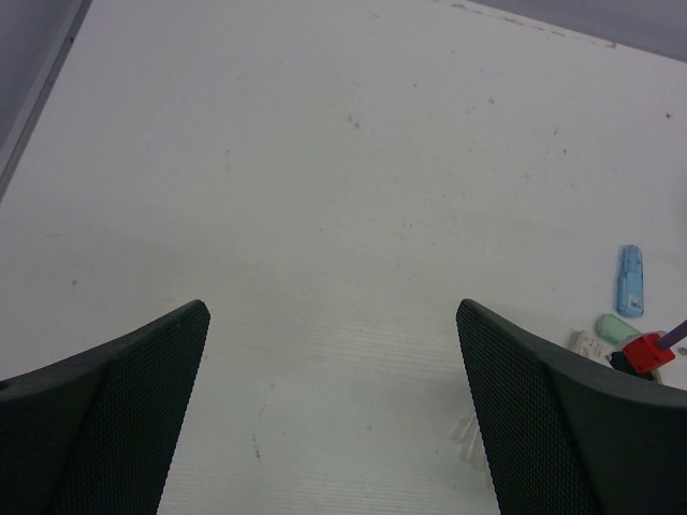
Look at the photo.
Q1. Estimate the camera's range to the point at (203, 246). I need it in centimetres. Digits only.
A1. 38.8

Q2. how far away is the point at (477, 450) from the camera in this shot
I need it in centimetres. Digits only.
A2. 37.8

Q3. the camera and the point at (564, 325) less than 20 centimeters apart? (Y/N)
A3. N

